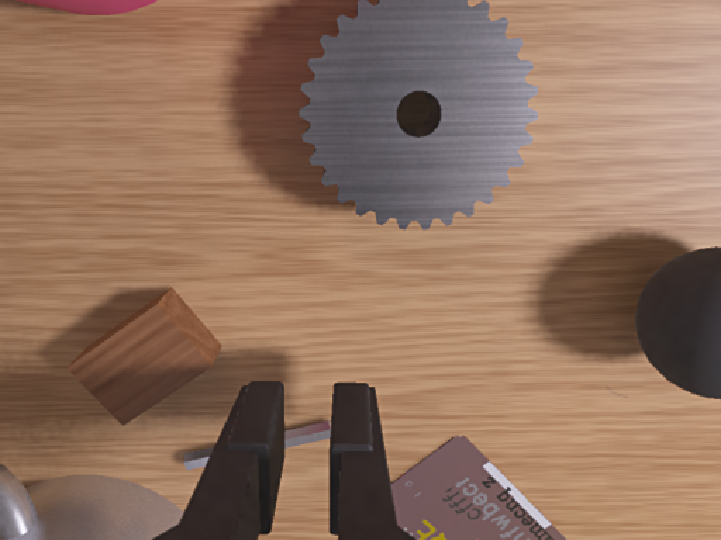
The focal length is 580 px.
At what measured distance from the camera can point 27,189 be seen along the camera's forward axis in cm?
15.7

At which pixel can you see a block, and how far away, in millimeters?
(147, 357), 159 millimeters

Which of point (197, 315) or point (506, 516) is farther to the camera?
point (506, 516)

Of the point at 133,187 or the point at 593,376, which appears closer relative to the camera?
the point at 133,187

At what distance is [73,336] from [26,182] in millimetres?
46

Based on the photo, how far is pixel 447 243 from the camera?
0.164 metres

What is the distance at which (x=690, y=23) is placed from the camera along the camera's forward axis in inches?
5.77

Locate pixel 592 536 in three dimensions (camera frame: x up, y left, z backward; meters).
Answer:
(-0.091, -0.079, -0.198)

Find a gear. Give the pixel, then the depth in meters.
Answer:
(454, 127), 0.133 meters

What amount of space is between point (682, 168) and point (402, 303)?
85mm

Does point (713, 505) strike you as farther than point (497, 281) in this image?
Yes

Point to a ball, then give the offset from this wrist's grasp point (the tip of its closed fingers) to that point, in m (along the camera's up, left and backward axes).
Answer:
(685, 321), offset (0.028, -0.092, 0.015)

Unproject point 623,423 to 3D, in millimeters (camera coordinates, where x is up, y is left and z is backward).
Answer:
(-49, -84, -184)

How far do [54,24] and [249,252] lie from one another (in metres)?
0.075

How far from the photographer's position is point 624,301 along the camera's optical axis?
0.559 feet

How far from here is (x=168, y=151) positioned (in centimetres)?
15.5

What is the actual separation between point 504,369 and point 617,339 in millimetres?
35

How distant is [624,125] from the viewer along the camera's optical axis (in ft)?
0.506

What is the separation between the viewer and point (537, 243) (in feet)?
0.540

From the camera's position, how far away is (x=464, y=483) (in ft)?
0.621
